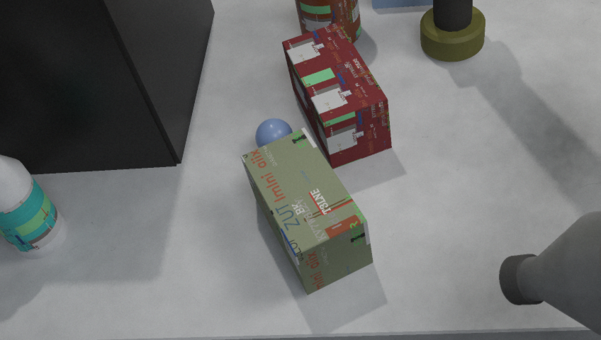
From this vantage point, how far off is the box at (338, 95)?
=> 65.2 centimetres.
Tell which is farther away: the point at (339, 338) or the point at (440, 145).
=> The point at (440, 145).
Give me the depth of the point at (244, 61).
=> 81.9 centimetres.
I need the actual distance from the box at (338, 95) to the point at (244, 61), not the on-screen one.
=> 20.8 centimetres.
In this picture, how far from the camera is the point at (361, 224)?
=> 55.9 centimetres.
Say the depth of the point at (496, 175).
=> 65.1 centimetres.
